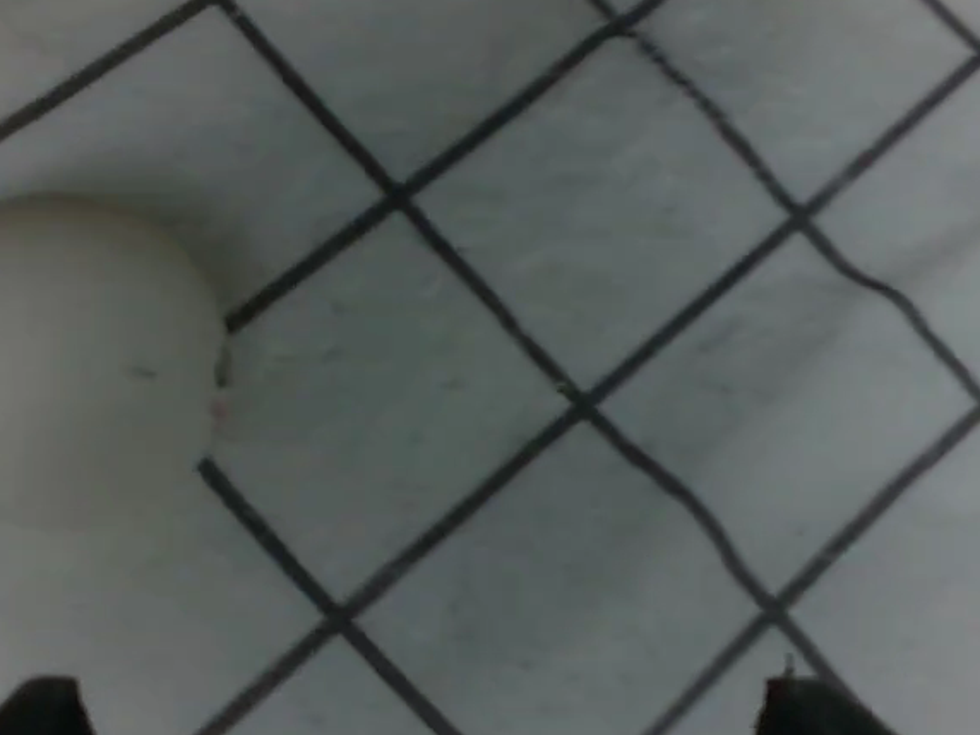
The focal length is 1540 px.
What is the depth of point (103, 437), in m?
0.186
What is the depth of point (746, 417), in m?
0.228
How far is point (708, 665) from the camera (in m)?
0.213
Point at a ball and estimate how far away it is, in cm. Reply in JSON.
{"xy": [53, 331], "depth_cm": 18.3}
